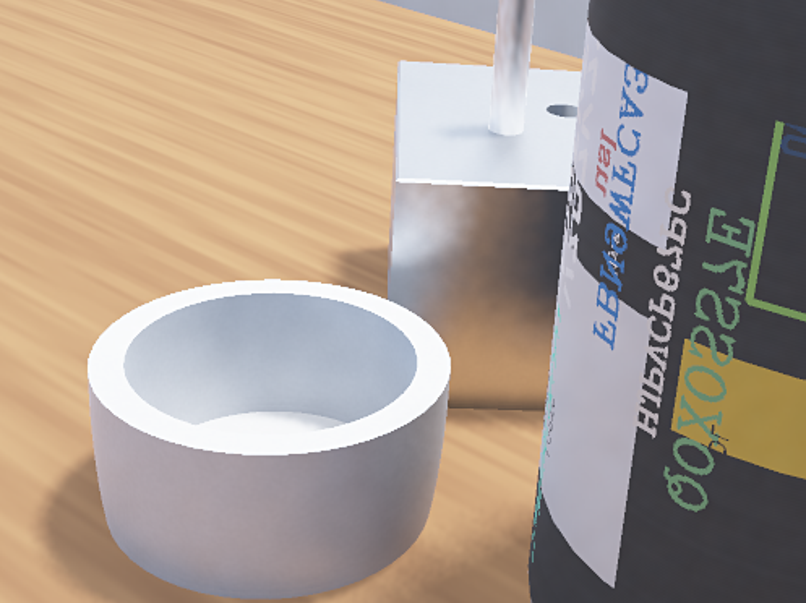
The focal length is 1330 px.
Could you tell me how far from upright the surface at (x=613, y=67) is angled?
About 0°

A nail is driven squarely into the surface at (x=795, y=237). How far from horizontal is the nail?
About 0°

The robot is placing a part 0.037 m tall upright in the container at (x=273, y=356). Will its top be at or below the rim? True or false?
False

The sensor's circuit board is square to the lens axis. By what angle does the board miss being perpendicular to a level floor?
About 27°

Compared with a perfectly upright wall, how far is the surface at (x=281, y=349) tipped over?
About 2°

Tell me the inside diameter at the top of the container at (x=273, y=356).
About 0.042 m

